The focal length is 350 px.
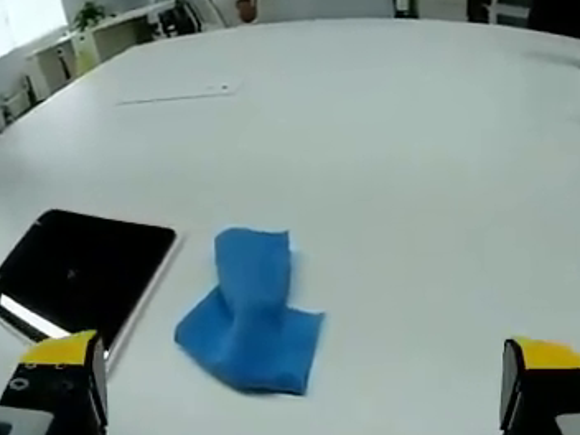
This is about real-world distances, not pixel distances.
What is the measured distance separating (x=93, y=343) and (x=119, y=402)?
140mm

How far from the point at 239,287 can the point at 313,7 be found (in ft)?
3.472

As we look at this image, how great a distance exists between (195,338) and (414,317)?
0.148m

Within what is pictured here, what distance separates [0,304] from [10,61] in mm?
5163

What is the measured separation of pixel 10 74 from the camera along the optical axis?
3.348 m

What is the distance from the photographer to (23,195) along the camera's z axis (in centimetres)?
40.7

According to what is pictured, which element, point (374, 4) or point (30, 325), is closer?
point (30, 325)

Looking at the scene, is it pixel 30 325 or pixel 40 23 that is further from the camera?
pixel 40 23

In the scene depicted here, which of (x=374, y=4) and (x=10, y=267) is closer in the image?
(x=10, y=267)

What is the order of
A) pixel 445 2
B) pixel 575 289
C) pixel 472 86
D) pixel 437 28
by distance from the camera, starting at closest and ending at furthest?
pixel 575 289
pixel 472 86
pixel 437 28
pixel 445 2

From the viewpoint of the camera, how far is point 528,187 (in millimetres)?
280

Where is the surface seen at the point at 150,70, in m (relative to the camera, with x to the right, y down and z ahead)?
(-0.346, -0.359, 0.753)

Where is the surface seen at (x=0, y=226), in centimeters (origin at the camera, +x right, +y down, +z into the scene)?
(-39.9, 2.3, 35.8)

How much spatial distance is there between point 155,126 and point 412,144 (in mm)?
370

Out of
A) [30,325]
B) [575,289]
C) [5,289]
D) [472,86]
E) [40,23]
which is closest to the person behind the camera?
[575,289]

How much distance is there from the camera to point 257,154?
38.7cm

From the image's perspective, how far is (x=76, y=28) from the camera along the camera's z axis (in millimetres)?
3642

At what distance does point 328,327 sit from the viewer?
22.3 cm

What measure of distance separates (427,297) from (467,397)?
3.09 inches

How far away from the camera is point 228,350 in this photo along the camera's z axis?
20.6 centimetres

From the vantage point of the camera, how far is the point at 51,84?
389.3 centimetres

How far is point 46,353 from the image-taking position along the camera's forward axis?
0.274 feet

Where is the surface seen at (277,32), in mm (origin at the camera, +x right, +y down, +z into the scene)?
(-32, -496, 837)
